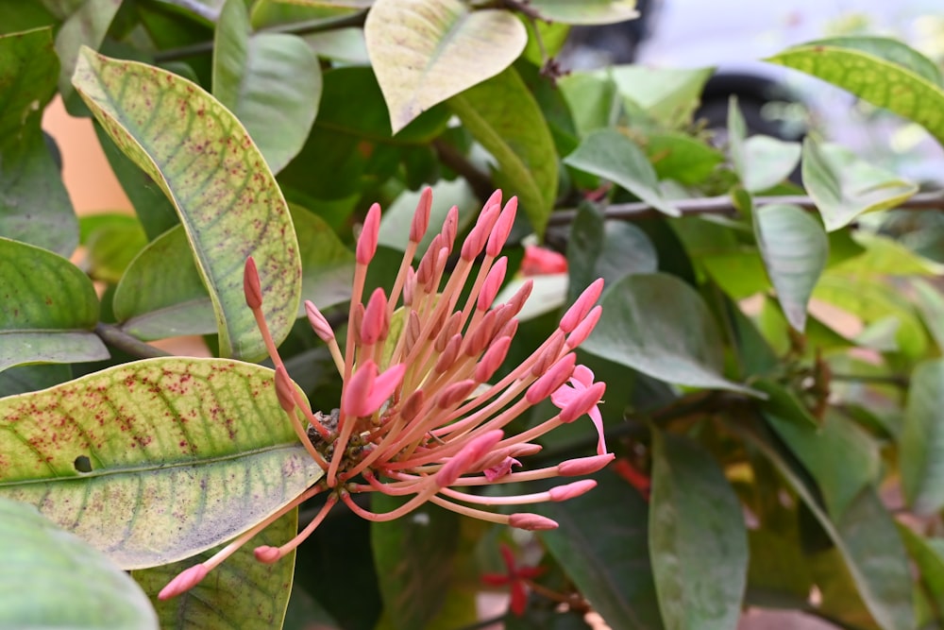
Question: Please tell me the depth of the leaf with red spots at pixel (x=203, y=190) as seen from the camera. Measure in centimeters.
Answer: 29.2 centimeters.

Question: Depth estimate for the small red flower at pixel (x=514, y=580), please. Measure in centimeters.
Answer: 41.4 centimeters.

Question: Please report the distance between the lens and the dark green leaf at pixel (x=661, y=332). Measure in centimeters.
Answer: 37.9 centimeters.

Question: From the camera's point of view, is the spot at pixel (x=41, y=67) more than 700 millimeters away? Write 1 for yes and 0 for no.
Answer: 0

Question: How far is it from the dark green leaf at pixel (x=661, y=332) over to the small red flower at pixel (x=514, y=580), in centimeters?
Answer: 10.0 centimeters.

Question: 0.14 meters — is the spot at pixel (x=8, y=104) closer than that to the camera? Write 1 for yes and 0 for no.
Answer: 0

